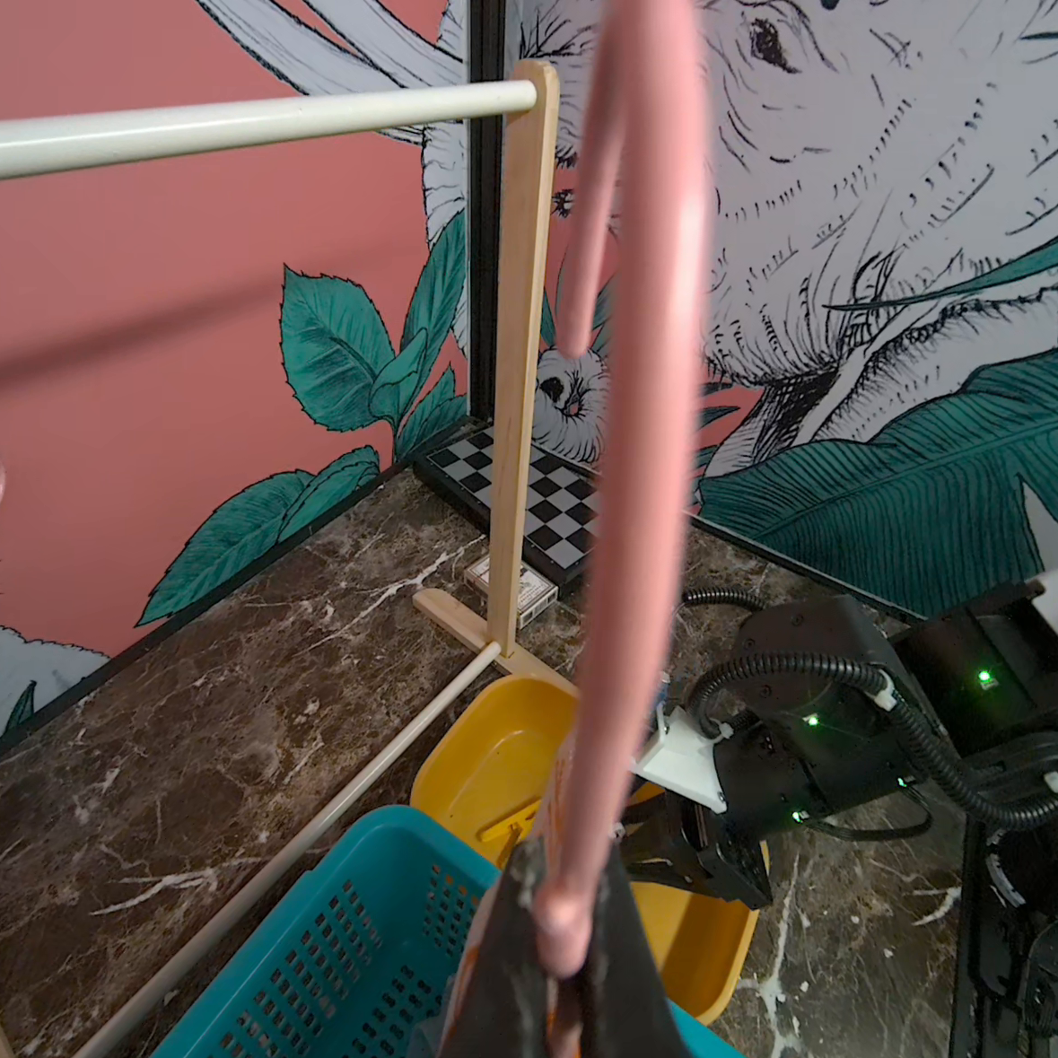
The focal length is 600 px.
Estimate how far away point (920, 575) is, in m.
0.73
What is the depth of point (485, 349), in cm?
92.4
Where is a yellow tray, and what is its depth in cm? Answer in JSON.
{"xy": [484, 772], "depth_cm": 51.5}
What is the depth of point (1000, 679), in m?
0.29
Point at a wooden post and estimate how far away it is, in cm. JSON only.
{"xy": [531, 128], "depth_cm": 32.9}
